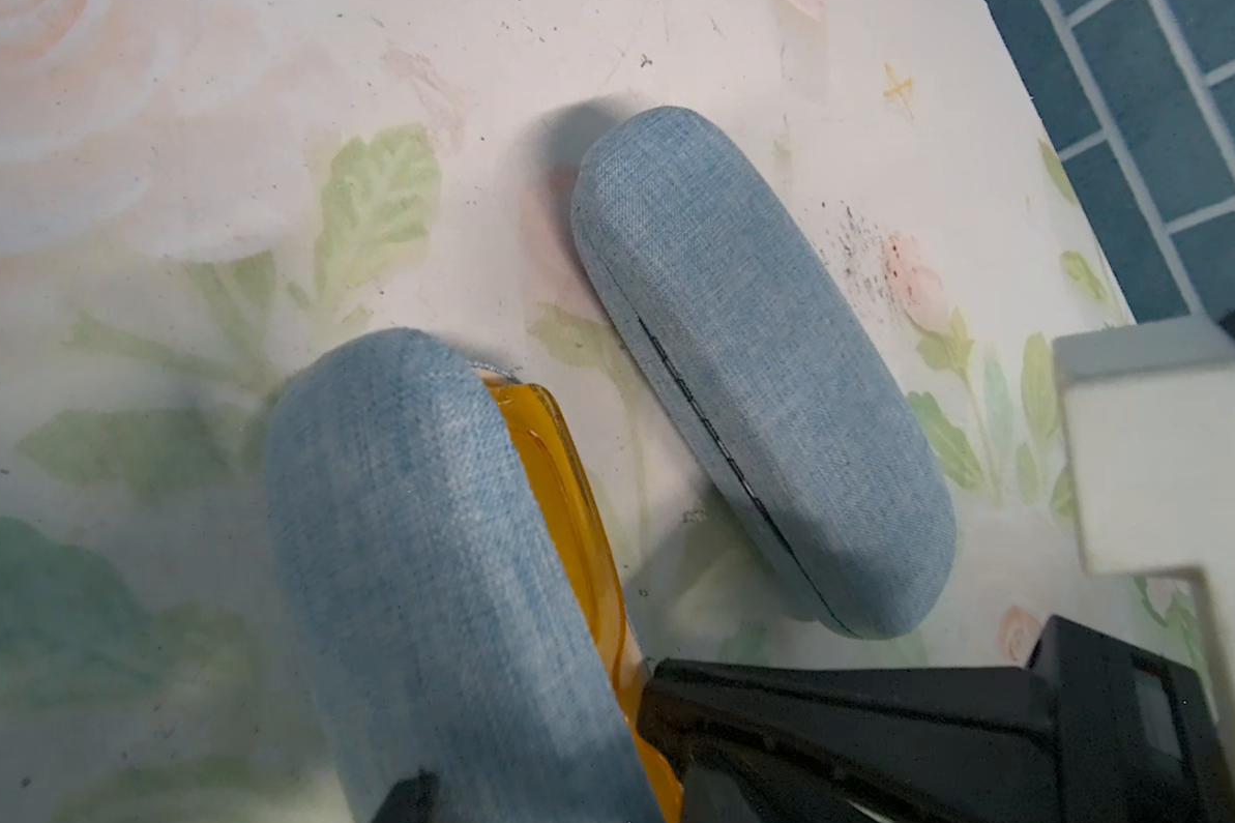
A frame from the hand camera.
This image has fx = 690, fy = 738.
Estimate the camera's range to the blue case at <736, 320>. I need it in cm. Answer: It's roughly 18 centimeters from the lens.
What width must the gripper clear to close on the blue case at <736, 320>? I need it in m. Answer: 0.06 meters or so.
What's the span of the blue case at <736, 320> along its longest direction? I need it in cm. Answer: 15 centimeters or so.
